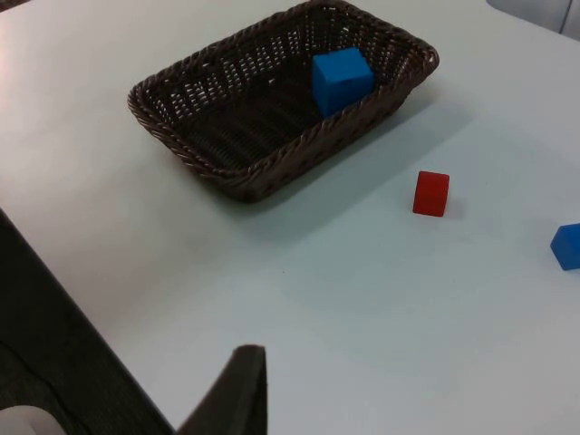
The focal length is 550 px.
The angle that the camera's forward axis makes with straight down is 43°.
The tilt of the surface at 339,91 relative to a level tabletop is 88°.
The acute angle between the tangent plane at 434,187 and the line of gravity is 81°.
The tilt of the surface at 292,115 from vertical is 88°.
